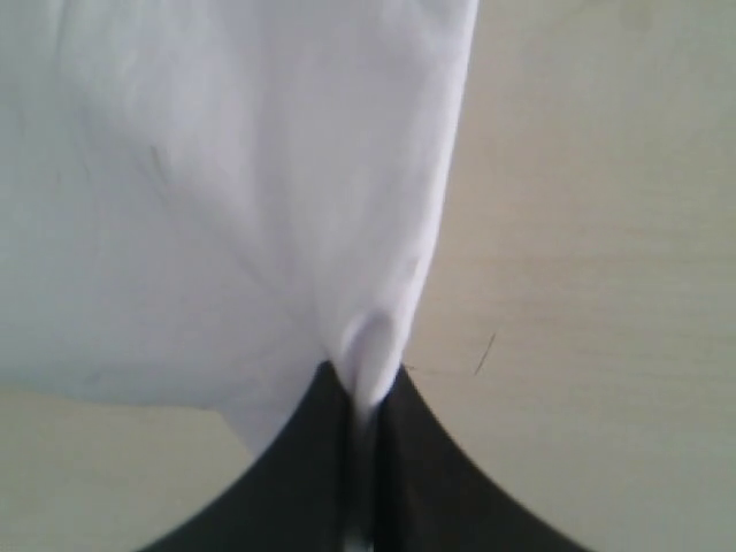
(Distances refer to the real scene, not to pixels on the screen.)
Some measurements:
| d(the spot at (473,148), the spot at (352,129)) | 3.7 cm |
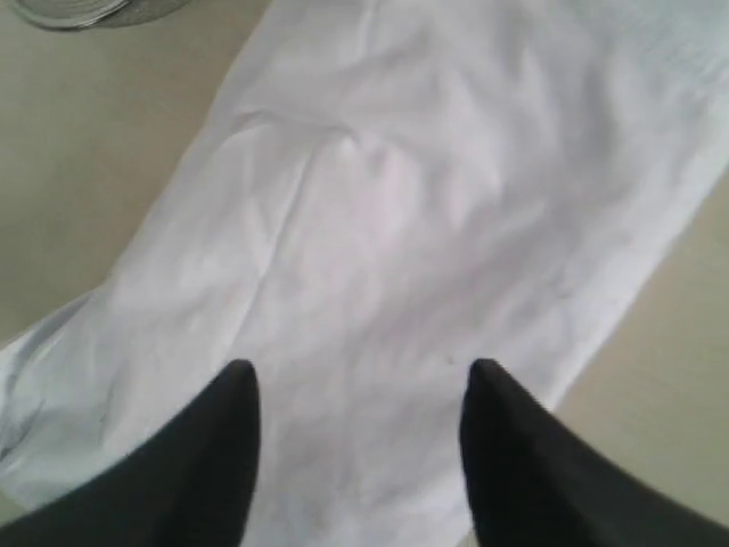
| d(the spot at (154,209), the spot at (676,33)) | 27.9 cm |
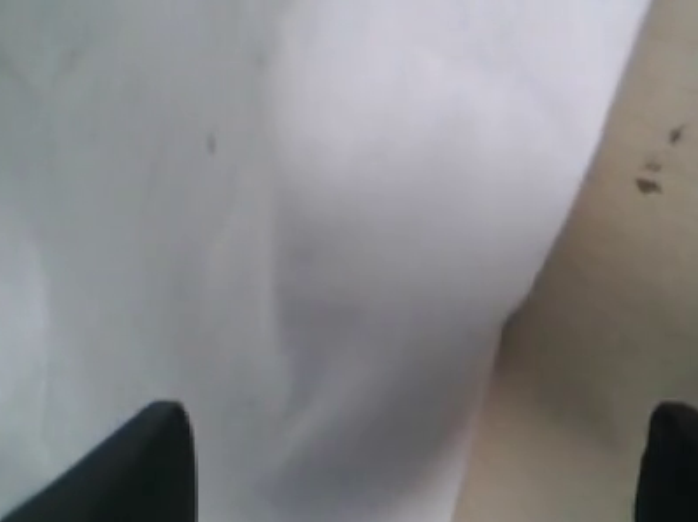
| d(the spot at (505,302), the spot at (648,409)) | 3.1 cm |
